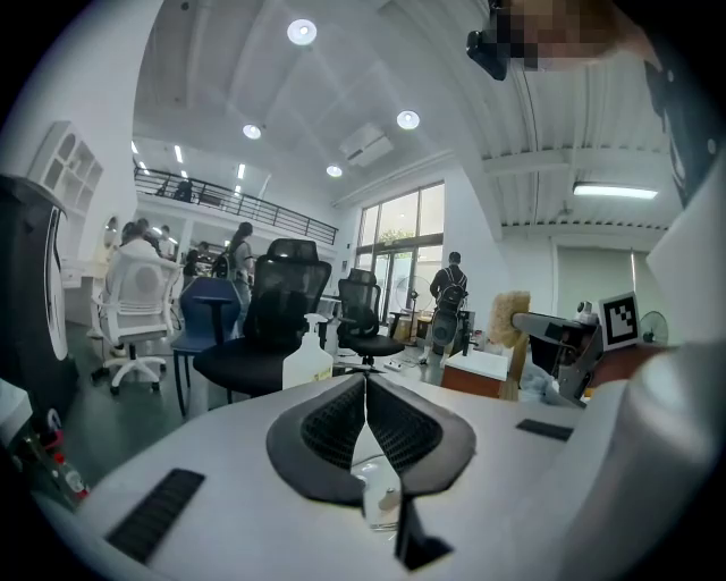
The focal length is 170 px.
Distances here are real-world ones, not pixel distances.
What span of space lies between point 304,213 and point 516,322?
21.691ft

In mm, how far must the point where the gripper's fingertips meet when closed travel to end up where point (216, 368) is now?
738

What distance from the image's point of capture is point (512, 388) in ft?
5.990

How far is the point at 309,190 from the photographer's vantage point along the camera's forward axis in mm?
5741

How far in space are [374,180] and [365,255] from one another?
247.0 centimetres

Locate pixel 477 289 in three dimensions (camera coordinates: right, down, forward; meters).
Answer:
(2.270, -0.001, 3.101)

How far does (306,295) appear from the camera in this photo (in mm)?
1043

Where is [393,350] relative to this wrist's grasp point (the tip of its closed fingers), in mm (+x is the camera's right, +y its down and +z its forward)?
(232, 447, 1263)

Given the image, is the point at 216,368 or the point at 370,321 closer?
the point at 216,368

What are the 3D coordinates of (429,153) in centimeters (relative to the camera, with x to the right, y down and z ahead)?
(170.8, -357.9, 365.2)

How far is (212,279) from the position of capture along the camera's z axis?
3.374ft

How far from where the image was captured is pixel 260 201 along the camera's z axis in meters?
4.692

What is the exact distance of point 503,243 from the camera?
2.792 m

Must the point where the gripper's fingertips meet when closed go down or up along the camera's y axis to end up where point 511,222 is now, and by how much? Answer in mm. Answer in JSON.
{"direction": "up", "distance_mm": 1336}

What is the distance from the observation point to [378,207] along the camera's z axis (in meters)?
5.749

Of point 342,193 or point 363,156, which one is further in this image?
point 342,193

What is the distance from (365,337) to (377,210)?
5.324 m

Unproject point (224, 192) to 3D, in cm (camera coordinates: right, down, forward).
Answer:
(-434.9, -303.9, 402.9)

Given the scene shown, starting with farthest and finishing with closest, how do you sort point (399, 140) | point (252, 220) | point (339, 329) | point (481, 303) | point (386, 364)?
point (252, 220) → point (399, 140) → point (481, 303) → point (386, 364) → point (339, 329)

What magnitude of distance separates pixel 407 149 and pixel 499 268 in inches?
154.32

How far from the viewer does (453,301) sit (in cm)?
207.5

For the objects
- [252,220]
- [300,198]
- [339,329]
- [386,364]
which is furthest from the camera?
[300,198]

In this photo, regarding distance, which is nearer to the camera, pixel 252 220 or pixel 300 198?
pixel 252 220

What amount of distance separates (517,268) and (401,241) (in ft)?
10.097

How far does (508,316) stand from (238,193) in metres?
6.624

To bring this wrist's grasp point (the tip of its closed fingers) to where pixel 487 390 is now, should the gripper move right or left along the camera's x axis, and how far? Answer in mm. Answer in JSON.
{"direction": "right", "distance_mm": 750}

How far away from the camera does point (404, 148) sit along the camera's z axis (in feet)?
12.749
